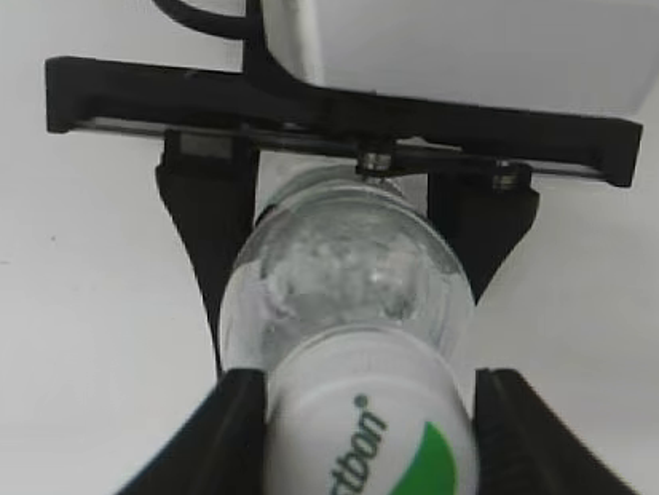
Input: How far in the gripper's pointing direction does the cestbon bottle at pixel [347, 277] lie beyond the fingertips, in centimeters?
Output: About 3.9 cm
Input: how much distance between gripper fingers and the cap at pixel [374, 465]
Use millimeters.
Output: About 23 mm
